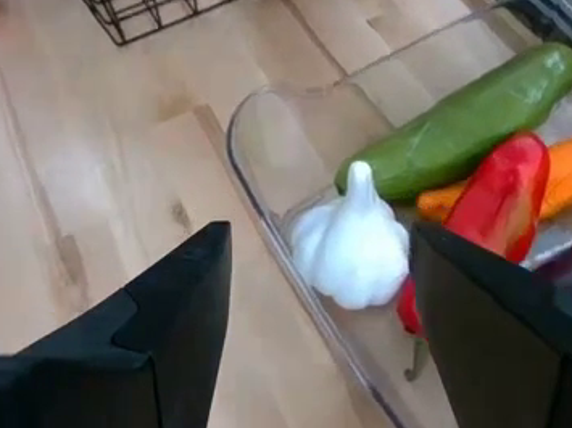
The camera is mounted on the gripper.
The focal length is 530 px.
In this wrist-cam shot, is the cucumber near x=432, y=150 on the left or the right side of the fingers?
The answer is right.
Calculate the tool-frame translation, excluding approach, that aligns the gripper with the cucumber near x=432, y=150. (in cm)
It's 6.8 cm to the right and 3.8 cm down in the gripper's frame.
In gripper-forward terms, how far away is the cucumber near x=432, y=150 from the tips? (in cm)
Approximately 16.8 cm.
